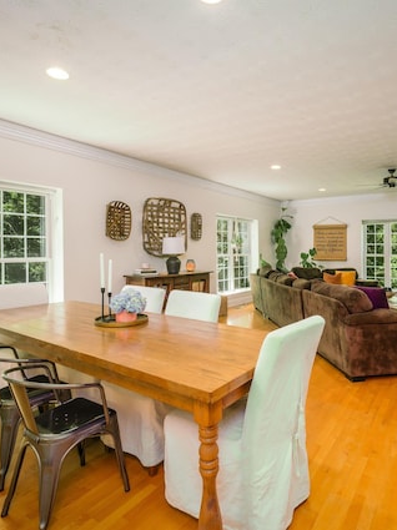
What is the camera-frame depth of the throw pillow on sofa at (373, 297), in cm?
339.4
